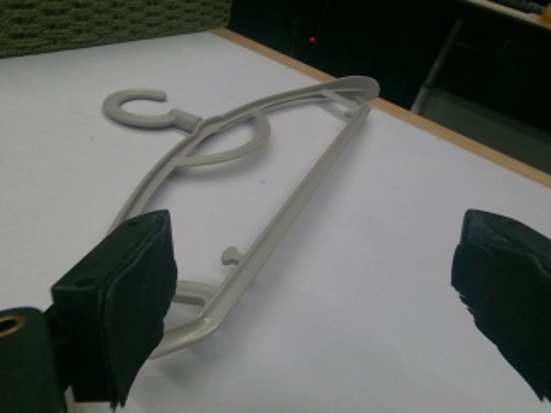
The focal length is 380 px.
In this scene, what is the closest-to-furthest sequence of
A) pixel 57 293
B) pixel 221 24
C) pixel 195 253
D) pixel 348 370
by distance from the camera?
1. pixel 57 293
2. pixel 348 370
3. pixel 195 253
4. pixel 221 24

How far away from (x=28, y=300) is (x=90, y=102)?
187mm

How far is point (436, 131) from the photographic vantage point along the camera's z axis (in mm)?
471

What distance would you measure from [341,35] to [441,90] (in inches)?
23.35

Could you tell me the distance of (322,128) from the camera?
14.09 inches

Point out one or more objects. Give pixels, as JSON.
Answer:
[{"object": "hanger", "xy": [297, 191]}]

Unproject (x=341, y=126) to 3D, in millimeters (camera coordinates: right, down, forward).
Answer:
(66, -79, 370)

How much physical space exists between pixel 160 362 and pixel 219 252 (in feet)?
0.221

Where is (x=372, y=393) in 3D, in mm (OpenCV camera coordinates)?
(43, 83, 165)

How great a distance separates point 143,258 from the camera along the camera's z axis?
0.246ft

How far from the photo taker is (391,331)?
0.633 ft

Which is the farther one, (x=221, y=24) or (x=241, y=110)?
(x=221, y=24)

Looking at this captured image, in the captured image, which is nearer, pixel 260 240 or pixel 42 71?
pixel 260 240

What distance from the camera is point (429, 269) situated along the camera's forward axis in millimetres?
237

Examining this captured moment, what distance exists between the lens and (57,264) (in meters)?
0.177

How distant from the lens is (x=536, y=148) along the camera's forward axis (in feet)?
4.930

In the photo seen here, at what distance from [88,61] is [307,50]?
1.873 meters

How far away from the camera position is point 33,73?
310 mm
